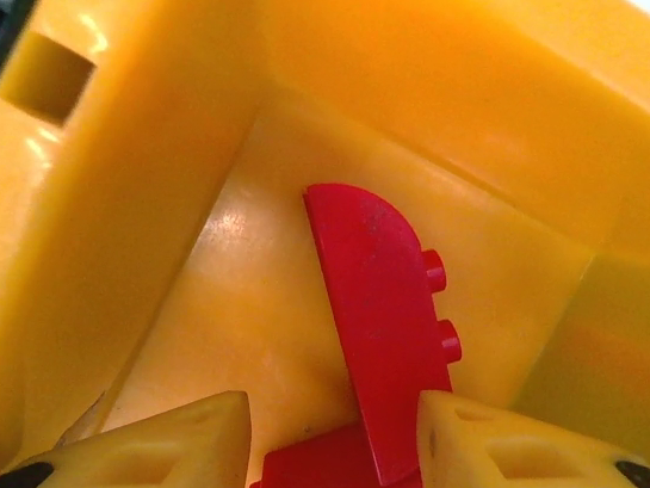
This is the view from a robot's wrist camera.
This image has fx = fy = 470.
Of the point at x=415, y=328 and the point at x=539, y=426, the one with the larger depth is the point at x=415, y=328.
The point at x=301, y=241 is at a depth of 12.3 cm.
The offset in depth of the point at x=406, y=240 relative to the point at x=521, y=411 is -2.2 cm.
